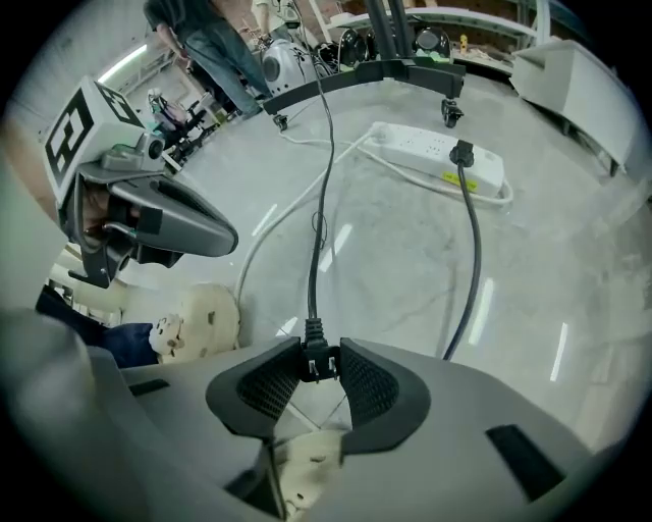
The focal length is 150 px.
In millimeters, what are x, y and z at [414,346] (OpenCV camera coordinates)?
(86, 76, 121)

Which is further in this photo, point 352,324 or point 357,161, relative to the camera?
point 357,161

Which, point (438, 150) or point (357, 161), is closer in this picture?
point (438, 150)

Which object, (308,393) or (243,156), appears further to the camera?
(243,156)

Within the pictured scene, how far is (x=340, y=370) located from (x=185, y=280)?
1.203 ft

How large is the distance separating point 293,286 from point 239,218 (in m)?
0.20

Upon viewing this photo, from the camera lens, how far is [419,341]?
0.12 m

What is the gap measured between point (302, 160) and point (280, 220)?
0.547 ft

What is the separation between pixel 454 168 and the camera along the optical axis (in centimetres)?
14.3

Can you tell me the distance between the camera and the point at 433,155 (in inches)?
6.19

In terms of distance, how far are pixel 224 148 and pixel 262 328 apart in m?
1.08

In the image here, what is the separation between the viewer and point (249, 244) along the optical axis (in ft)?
0.80

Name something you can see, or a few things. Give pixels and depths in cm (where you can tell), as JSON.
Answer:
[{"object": "white power strip", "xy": [438, 152], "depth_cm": 15.6}, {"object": "thin black cable", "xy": [331, 151]}]

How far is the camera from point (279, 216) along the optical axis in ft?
0.77

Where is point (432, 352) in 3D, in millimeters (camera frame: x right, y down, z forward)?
(102, 81, 113)

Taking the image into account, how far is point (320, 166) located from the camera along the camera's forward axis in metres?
0.27

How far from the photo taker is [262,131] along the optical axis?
563 millimetres

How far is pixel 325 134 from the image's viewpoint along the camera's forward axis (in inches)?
12.82
